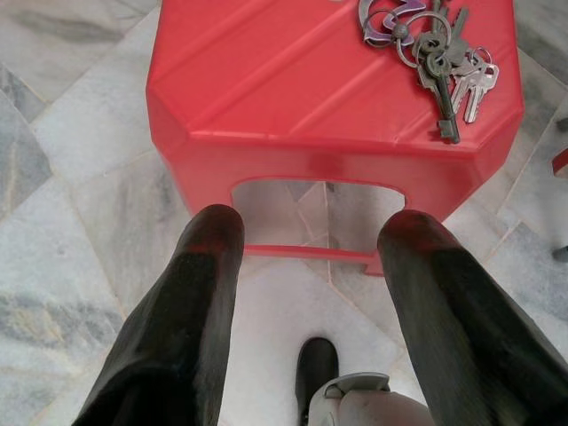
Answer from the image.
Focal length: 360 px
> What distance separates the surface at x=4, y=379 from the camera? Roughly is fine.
roughly 61 cm
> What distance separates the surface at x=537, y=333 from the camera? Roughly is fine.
roughly 6 cm
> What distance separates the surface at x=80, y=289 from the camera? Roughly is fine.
roughly 64 cm
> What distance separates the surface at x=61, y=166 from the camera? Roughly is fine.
roughly 70 cm
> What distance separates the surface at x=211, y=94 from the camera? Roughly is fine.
roughly 23 cm
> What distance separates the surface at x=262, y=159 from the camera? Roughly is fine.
roughly 24 cm
